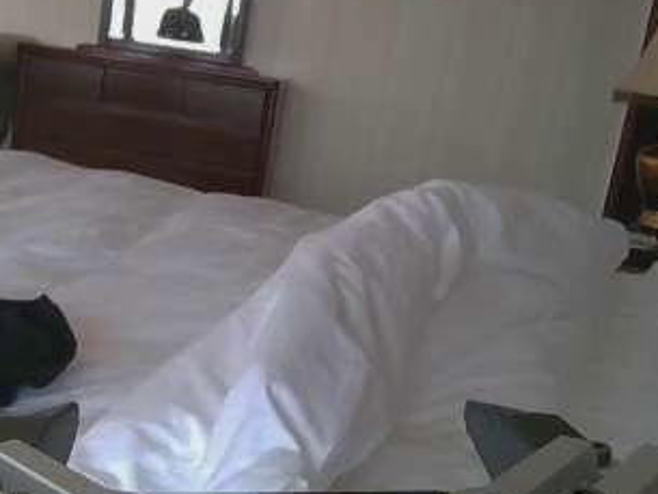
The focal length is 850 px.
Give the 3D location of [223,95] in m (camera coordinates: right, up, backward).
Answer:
(-0.448, 0.632, -3.519)

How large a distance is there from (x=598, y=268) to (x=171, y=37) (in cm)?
281.7

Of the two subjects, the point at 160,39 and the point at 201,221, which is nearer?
the point at 201,221

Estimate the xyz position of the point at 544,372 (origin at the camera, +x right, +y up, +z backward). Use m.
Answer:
(0.236, -0.139, -0.983)

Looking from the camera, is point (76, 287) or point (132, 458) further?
point (76, 287)

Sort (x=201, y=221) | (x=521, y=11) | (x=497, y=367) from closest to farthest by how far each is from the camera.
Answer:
(x=497, y=367) → (x=201, y=221) → (x=521, y=11)

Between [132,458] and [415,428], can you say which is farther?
[415,428]

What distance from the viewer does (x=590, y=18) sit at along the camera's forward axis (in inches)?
152.42

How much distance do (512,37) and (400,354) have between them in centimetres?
343.4

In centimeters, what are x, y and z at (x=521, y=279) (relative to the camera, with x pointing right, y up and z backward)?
(24.8, -4.2, -115.3)

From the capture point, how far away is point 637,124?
3.836m

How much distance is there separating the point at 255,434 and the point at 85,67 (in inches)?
129.01

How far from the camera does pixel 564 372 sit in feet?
3.384

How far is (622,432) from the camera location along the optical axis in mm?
1151

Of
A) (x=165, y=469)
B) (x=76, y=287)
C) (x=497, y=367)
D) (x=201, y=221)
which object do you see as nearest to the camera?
(x=165, y=469)

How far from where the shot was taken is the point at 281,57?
12.900 feet

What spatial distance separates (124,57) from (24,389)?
2.869 meters

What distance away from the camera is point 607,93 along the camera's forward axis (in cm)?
393.3

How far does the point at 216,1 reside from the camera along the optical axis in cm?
386.0

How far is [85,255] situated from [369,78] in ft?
9.155

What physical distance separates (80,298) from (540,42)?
3.199 metres

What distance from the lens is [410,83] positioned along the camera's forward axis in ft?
12.945

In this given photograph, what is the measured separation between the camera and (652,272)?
85.71 inches
